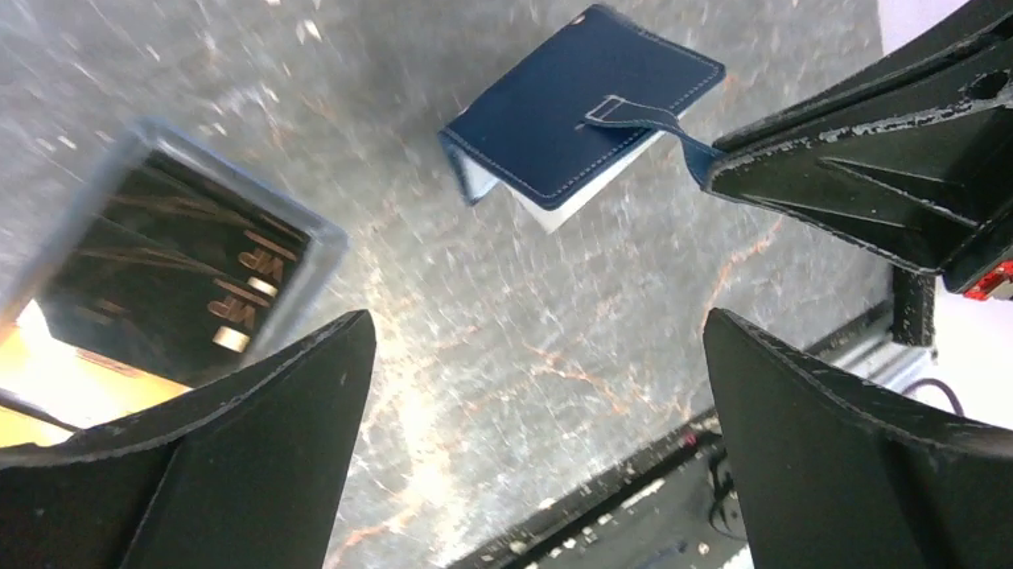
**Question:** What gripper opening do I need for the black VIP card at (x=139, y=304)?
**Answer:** I'd put it at 5.4 cm.

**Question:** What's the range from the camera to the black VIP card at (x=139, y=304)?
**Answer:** Around 25.5 cm.

